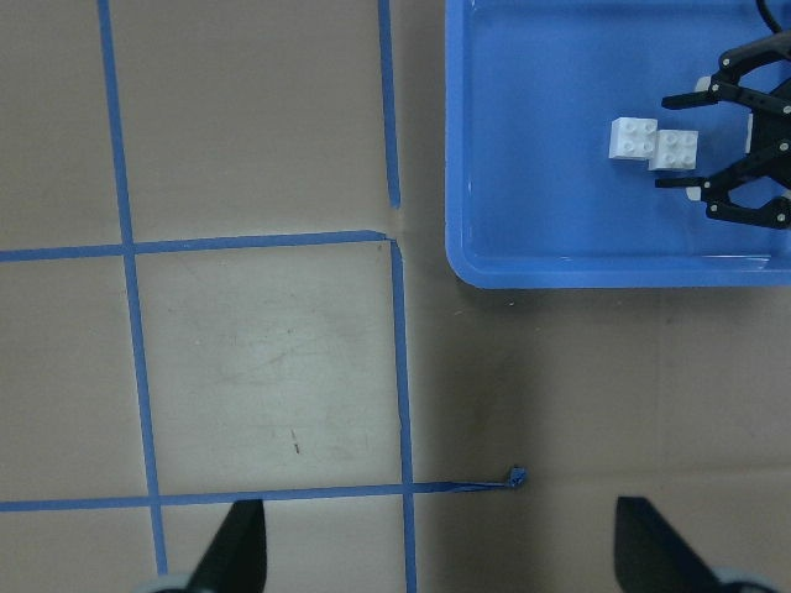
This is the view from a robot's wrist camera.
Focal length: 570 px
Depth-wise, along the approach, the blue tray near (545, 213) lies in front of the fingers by 36.4 cm.
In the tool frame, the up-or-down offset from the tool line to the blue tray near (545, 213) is 9.4 cm up.
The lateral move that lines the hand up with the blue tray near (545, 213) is 11.6 cm right.
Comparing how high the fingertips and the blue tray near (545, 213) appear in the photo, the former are lower.
